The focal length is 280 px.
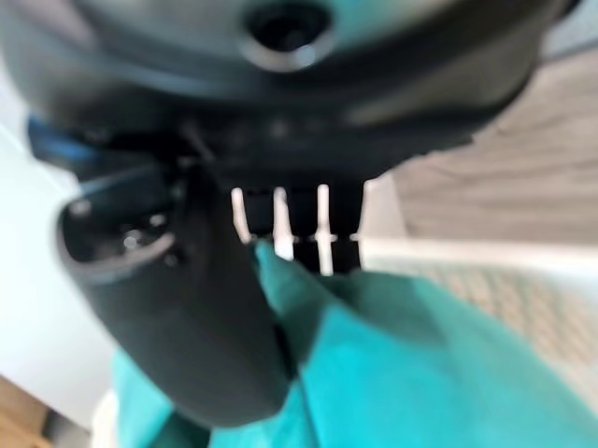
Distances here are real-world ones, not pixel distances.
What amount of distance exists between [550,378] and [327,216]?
9.1 cm

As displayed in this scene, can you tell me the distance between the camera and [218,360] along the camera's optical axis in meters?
0.062

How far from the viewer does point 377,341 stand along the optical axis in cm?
6.9

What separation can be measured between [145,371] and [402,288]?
0.071 metres

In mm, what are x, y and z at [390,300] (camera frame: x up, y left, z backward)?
(-19, -27, -82)

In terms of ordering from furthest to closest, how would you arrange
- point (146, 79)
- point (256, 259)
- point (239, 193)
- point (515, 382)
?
point (239, 193) → point (256, 259) → point (515, 382) → point (146, 79)

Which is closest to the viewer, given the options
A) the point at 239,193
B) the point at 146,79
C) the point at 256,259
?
the point at 146,79

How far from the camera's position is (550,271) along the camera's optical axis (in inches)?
6.37

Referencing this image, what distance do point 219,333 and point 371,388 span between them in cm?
3.6

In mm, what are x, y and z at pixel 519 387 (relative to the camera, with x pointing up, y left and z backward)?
(-36, -51, -65)

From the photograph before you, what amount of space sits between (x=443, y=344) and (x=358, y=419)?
28 mm

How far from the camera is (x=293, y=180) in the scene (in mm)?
68

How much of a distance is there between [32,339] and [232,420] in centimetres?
128.8

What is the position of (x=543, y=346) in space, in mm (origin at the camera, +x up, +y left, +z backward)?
(-63, -136, -156)

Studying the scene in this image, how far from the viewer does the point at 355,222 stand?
13.0 centimetres

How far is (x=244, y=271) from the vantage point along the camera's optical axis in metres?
0.065

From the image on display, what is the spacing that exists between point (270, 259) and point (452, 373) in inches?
2.33

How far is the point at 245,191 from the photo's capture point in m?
0.119

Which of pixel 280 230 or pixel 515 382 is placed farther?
pixel 280 230

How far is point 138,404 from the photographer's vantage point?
0.281 feet

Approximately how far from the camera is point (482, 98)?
0.052m

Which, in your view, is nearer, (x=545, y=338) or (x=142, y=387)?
(x=142, y=387)
